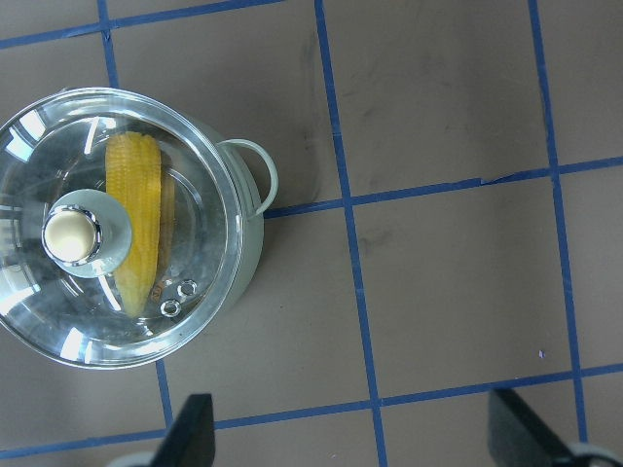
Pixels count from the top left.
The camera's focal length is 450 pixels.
Input: Sideways adjustment for the corn located at <132, 153>? No need to be exact. Reply in plain English.
Output: Probably 18 cm left.
Input: In the direction the gripper is pointing, how far off is the corn located at <132, 153>? No need to be exact. Reply in plain English.
Output: Close to 27 cm.
Input: If I want the jaws centered on the corn located at <132, 153> vertically in the wrist view, how far up or down do I go? No need to be exact. Reply in plain English.
Output: I'd say 11 cm up.
